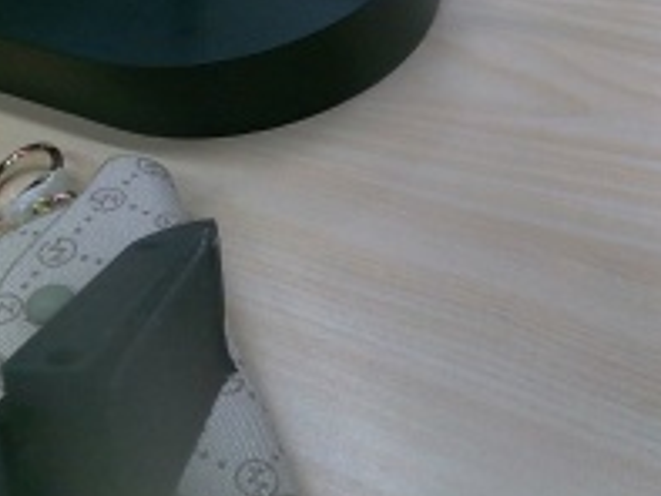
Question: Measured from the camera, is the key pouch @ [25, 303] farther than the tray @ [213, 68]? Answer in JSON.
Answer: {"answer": false}

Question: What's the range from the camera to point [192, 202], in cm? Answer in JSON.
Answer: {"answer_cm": 22.3}

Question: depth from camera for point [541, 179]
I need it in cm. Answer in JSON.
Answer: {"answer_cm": 20.4}

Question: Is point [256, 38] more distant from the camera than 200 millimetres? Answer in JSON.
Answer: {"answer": true}

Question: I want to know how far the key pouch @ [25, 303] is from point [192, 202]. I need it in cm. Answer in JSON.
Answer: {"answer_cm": 6.3}

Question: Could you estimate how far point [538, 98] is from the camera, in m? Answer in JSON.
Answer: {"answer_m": 0.224}

